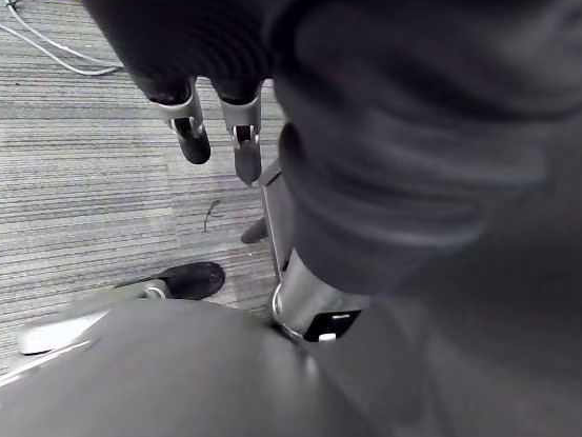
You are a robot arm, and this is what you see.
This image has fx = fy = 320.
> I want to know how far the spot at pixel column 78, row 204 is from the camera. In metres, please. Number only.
0.524
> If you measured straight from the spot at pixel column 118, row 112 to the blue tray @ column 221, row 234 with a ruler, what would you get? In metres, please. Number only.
Not found.
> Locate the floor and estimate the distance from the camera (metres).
column 67, row 165, 0.527 m
